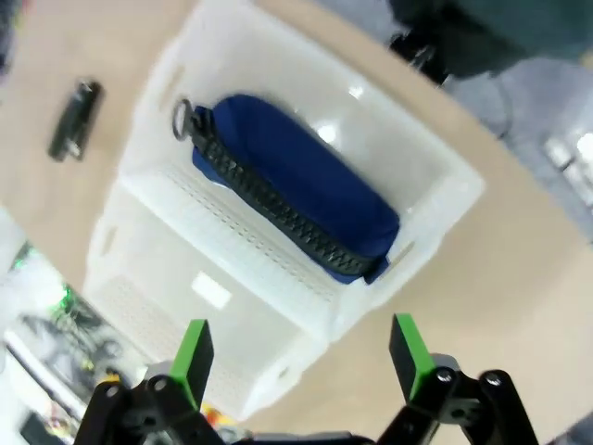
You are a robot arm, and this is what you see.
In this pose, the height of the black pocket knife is 5.1 cm.
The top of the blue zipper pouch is 9.7 cm above the table.
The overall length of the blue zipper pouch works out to 20.7 cm.
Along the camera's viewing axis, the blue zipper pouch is 28.1 cm out.
